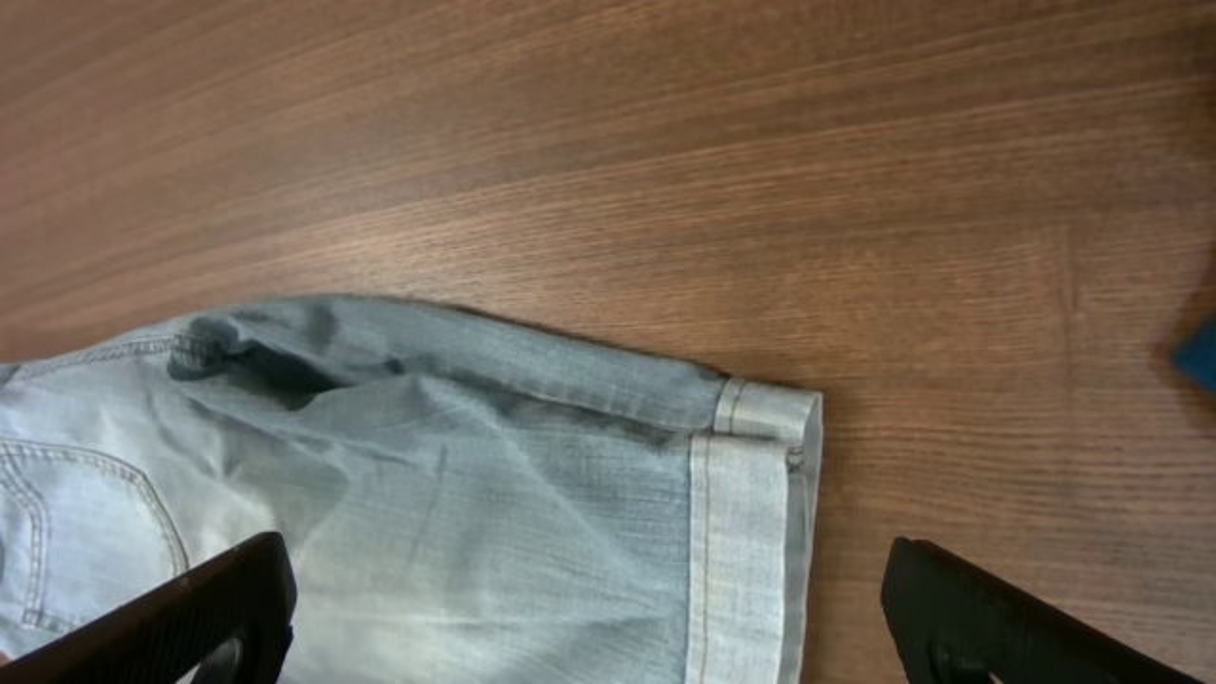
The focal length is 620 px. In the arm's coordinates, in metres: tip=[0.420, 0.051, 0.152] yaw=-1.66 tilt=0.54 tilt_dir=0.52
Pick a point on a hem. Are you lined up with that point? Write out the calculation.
Hem: at (749, 513)
Going straight down, the gripper lands at: (723, 440)
Error right in the picture ≈ 0.009 m
Error up in the picture ≈ -0.025 m
Picture right, in the arm's axes = (cos(yaw), sin(yaw)) = (cos(-1.66), sin(-1.66)) = (-0.089, -0.996)
Picture up, in the arm's axes = (-sin(yaw), cos(yaw)) = (0.996, -0.089)
Move = error right × picture right + error up × picture up = 0.009 × (-0.089, -0.996) + (-0.025) × (0.996, -0.089) = (-0.026, -0.007) m
Target = tip + move = (0.420, 0.051) + (-0.026, -0.007) = (0.394, 0.044) m
Distance to move = √((-0.026)² + (-0.007)²) = 0.027 m
Lined up (within 0.02 m)? 0.027 ≥ 0.02, so no
